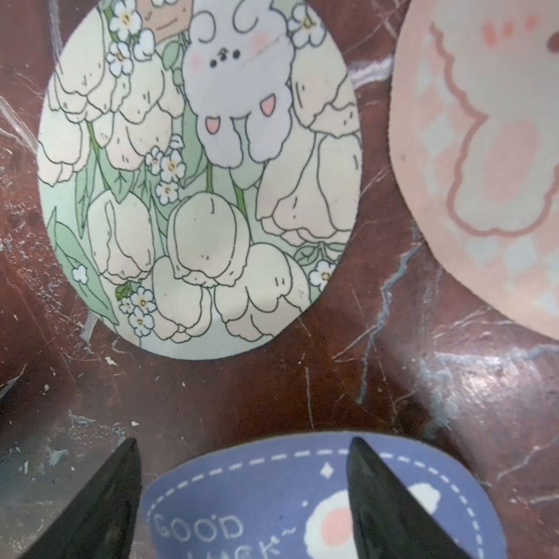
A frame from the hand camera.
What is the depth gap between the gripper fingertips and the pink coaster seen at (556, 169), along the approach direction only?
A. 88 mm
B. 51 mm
B.
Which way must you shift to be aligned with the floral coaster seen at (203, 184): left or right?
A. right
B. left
B.
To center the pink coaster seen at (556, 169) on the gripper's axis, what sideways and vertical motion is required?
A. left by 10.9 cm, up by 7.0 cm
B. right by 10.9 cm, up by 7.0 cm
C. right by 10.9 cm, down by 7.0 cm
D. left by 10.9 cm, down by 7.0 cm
B.
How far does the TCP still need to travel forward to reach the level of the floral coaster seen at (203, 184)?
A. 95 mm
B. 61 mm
A.
